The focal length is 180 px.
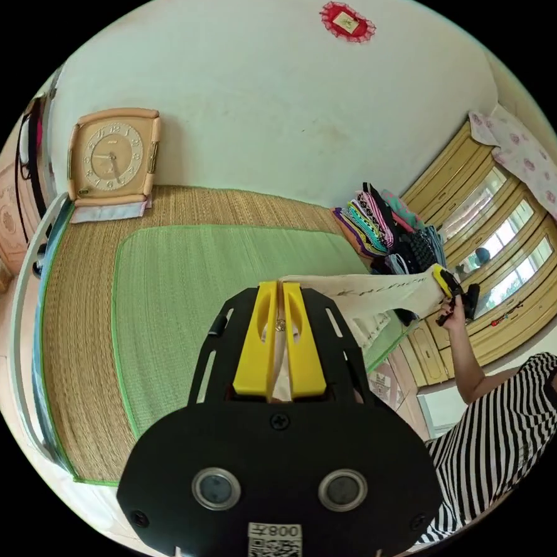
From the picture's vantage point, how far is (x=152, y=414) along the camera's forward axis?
279 mm

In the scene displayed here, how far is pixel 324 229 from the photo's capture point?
1.10 meters

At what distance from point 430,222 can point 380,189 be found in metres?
0.59

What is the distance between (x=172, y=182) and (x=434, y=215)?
80.17 inches

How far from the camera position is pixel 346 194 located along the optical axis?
1281mm

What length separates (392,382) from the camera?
140.0cm

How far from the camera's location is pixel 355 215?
114.6 centimetres

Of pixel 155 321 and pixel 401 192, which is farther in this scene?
pixel 401 192

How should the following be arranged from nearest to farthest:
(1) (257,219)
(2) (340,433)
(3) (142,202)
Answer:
(2) (340,433) < (3) (142,202) < (1) (257,219)

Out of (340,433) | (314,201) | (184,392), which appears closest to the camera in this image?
(340,433)

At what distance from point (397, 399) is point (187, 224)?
2266 mm

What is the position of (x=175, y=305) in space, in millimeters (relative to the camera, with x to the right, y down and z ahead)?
(-303, 76, 466)

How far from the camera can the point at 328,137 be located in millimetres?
814

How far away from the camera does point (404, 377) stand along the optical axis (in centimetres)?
150.6

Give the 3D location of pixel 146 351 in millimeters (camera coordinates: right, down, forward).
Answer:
(-346, 184, 361)

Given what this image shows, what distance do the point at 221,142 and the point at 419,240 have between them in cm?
114.7

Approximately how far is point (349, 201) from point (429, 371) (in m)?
2.05

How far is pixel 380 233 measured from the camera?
102.1cm

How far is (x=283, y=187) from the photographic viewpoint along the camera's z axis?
1033mm

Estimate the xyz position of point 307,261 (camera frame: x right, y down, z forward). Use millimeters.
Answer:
(137, -80, 829)

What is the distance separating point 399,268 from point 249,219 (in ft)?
3.01

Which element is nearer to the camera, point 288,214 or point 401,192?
point 288,214

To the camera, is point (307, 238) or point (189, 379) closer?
point (189, 379)
